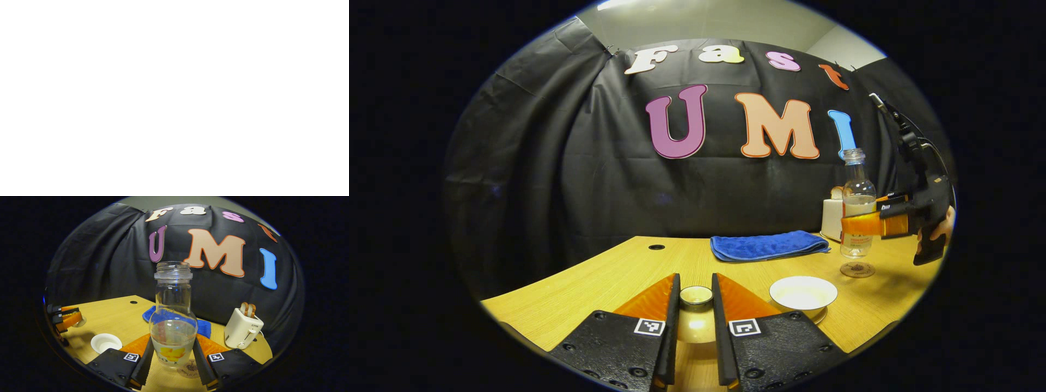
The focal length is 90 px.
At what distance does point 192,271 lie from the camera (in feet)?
1.581

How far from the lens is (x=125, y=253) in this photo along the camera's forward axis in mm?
729

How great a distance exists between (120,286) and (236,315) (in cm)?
102.3

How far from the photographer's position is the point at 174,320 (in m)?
0.092

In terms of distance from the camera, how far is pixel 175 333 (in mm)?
88

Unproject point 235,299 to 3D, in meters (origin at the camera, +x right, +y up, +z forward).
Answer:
(0.336, -0.022, 0.406)

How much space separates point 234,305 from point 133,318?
53.6 centimetres

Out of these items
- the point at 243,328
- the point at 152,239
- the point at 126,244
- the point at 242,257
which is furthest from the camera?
the point at 126,244

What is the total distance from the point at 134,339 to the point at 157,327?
21.2cm

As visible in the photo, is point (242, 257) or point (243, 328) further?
point (242, 257)

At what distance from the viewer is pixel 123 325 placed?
286 mm

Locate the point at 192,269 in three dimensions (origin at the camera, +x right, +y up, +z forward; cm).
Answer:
(10.0, 17.9, 47.8)

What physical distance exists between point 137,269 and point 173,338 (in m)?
0.724

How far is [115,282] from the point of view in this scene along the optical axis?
825 millimetres

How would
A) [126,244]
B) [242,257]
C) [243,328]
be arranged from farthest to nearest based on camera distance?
[126,244], [242,257], [243,328]

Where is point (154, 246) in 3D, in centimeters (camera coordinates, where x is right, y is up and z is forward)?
(-15.5, 41.8, 54.1)

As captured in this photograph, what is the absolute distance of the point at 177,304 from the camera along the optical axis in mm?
91

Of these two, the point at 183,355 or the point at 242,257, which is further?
the point at 242,257

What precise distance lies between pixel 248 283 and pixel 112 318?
70.8 centimetres

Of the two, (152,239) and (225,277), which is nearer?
(225,277)

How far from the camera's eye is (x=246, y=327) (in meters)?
0.204

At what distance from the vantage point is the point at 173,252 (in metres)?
0.503

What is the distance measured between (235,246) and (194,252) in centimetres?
26.5
